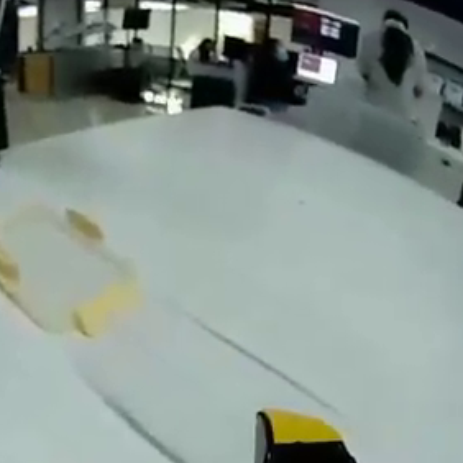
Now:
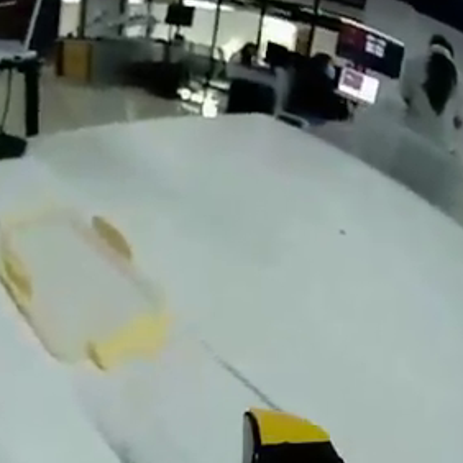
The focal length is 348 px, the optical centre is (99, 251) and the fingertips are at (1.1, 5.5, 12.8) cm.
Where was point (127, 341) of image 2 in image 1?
[109, 311]
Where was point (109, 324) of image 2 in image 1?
[90, 299]
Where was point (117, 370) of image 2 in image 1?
[102, 336]
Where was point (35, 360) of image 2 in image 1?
[25, 336]
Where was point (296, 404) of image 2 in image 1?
[274, 355]
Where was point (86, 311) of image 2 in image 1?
[68, 289]
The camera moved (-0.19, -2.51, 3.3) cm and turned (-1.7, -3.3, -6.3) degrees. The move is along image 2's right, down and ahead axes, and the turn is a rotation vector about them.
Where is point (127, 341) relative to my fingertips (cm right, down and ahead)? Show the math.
In image 1: (109, 311)
Lens distortion: small
With the camera's turn undone = (109, 311) rotated by (1.7, 3.3, 6.3) degrees = (123, 302)
Disparity in y = 302 - 341 = -39 px
Pixels from centre = 302 - 251 = 51 px
Depth = (focal length * move down - pixels from centre * move ahead) / disparity = (348 * (-2.51) - 51 * 3.3) / (-39) = (-873.48 - 168.3) / (-39) = -1041.78 / (-39) = 26.7 cm
Right of the camera ~ 2.2 cm
Down from the camera ~ 7.1 cm
From the fingertips = (right, down, depth) - fingertips = (2.2, 7.1, 26.7) - (1.1, 5.5, 12.8) = (1.1, 1.6, 13.9) cm
Between the fingers? no
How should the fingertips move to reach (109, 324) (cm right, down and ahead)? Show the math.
In image 1: (90, 299)
Lens distortion: small
With the camera's turn undone = (90, 299) rotated by (1.7, 3.3, 6.3) degrees = (105, 288)
Disparity in y = 288 - 324 = -36 px
Pixels from centre = 288 - 251 = 37 px
Depth = (focal length * move down - pixels from centre * move ahead) / disparity = (348 * (-2.51) - 37 * 3.3) / (-36) = (-873.48 - 122.1) / (-36) = -995.58 / (-36) = 27.7 cm
Right of the camera = (x - centre x) * depth / focal length = (109 - 99) * 27.7 / 348 = 0.8 cm
Down from the camera = (y - centre y) * depth / focal length = (324 - 251) * 27.7 / 348 = 5.8 cm
From the fingertips = (right, down, depth) - fingertips = (0.8, 5.8, 27.7) - (1.1, 5.5, 12.8) = (-0.3, 0.3, 14.9) cm
Between the fingers? no
